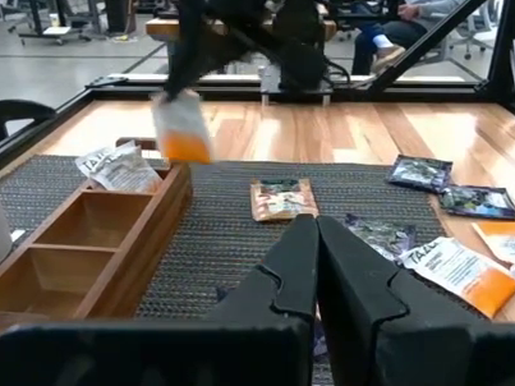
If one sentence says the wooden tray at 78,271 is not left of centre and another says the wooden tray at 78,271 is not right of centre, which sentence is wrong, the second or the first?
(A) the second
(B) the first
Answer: (B) the first
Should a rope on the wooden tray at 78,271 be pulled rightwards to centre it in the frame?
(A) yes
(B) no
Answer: (A) yes
